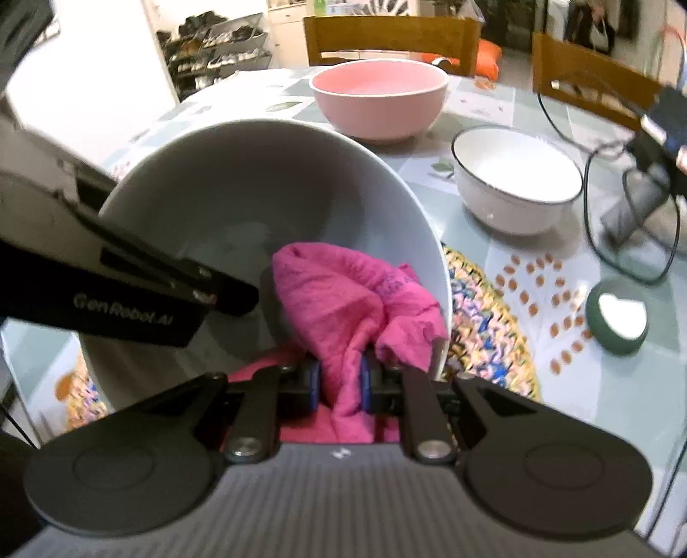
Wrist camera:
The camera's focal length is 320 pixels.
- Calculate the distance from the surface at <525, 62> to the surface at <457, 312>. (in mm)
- About 4633 mm, straight-line.
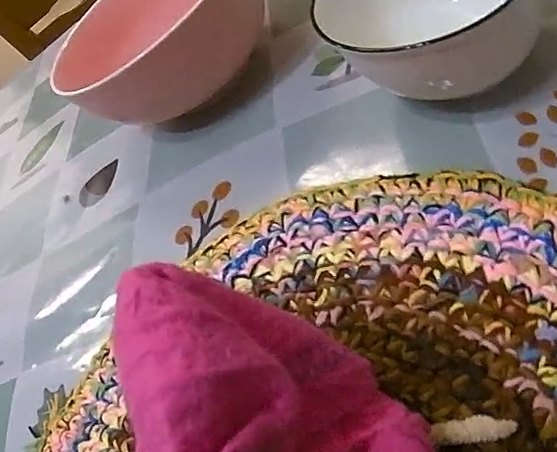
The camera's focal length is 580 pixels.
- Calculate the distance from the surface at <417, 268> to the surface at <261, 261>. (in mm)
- About 78 mm, straight-line.
